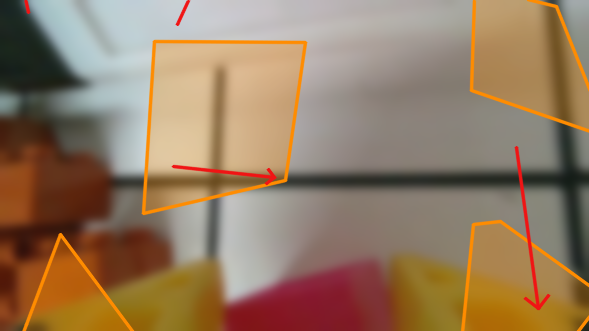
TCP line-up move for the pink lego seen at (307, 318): 1mm right; 3mm down
